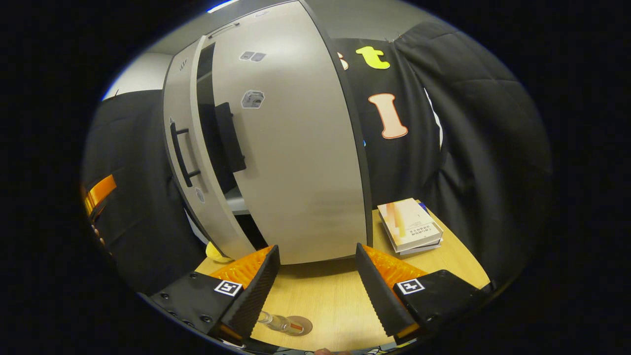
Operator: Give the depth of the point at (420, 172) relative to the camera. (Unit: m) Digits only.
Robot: 0.809
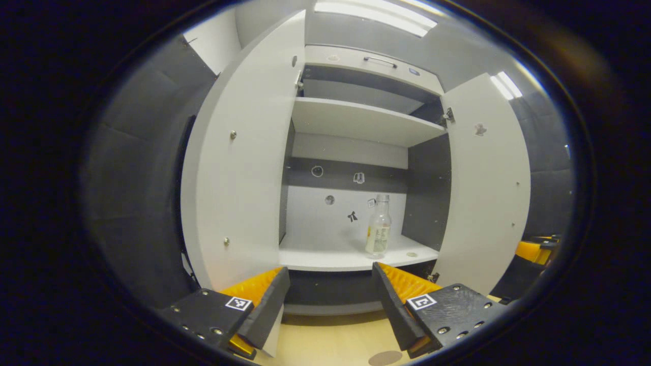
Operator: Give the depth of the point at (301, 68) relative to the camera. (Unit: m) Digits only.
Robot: 0.342
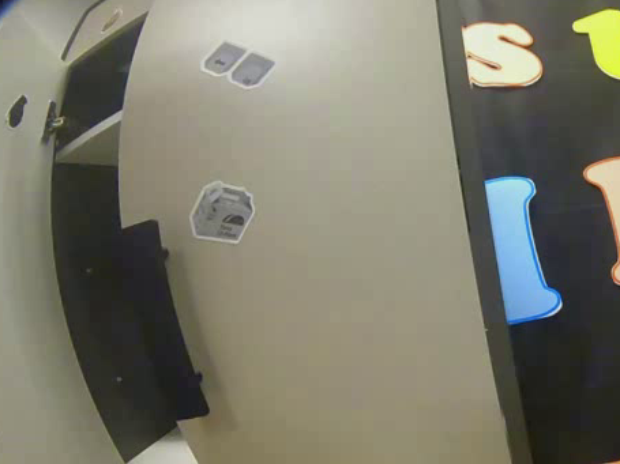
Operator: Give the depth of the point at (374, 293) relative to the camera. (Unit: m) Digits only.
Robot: 0.284
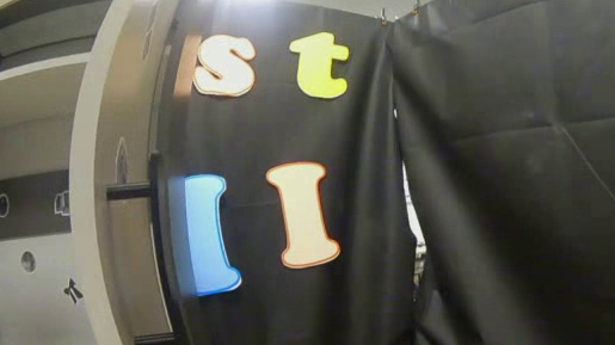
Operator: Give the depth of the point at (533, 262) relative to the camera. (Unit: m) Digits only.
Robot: 0.639
